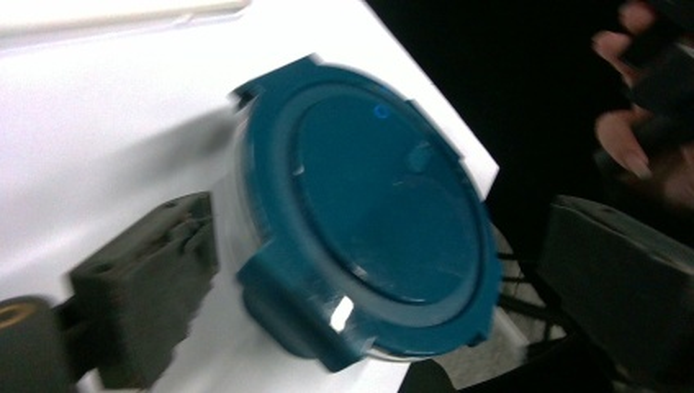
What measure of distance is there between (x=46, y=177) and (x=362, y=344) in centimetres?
14.3

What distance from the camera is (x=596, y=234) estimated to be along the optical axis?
0.08 metres

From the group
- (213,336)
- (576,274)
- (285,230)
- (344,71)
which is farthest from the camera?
(344,71)

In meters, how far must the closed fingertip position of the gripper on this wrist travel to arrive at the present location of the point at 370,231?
0.03

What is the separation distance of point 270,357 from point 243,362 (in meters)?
0.01

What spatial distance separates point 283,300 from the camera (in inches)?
4.46

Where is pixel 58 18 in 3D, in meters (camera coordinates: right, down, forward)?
(-0.135, -0.083, 0.165)

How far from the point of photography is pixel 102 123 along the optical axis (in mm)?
167

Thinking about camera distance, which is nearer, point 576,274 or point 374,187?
point 576,274

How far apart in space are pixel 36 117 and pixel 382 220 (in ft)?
0.51

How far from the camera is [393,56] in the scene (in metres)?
0.38

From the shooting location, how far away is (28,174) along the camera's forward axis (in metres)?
0.14

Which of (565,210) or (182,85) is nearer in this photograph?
(565,210)

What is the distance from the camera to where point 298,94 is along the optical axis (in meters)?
0.16

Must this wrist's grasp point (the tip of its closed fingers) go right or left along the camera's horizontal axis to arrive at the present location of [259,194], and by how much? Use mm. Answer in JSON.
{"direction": "left", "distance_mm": 40}

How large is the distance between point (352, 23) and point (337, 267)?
31.3 cm

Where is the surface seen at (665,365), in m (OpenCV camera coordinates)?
(0.057, 0.030, 0.063)

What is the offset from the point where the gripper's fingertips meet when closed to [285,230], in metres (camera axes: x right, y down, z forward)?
(-0.031, 0.005, 0.008)

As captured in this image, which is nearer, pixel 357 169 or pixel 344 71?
pixel 357 169

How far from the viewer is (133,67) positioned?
191mm

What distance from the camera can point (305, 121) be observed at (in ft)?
0.49

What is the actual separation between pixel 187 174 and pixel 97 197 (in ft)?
0.14

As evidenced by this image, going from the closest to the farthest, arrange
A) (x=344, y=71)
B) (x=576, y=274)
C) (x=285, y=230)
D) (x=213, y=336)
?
1. (x=576, y=274)
2. (x=285, y=230)
3. (x=213, y=336)
4. (x=344, y=71)

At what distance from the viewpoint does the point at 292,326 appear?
11.7 cm

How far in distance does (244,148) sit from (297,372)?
10.9cm

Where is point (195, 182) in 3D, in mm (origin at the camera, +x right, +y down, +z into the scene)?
(-77, -7, 182)

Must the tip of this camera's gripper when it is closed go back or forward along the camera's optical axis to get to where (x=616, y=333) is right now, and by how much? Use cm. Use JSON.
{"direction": "back", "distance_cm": 4.0}
